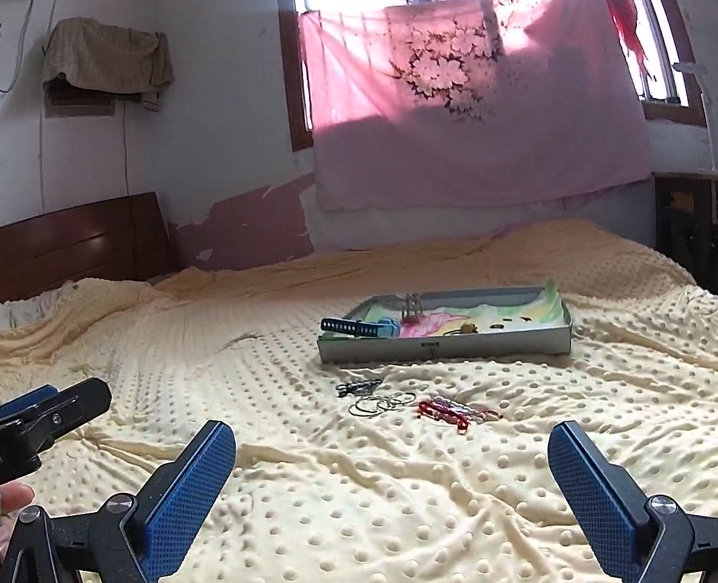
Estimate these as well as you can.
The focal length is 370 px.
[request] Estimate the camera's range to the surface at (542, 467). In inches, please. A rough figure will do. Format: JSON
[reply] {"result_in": 9}
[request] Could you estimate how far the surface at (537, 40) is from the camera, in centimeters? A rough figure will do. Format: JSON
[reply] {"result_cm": 107}
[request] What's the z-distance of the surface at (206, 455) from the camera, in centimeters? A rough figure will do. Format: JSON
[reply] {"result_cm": 9}
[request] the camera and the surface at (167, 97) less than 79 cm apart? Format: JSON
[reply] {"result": false}
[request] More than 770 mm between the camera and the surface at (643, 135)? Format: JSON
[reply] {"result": true}
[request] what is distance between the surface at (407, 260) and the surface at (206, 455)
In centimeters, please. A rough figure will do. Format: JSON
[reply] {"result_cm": 129}
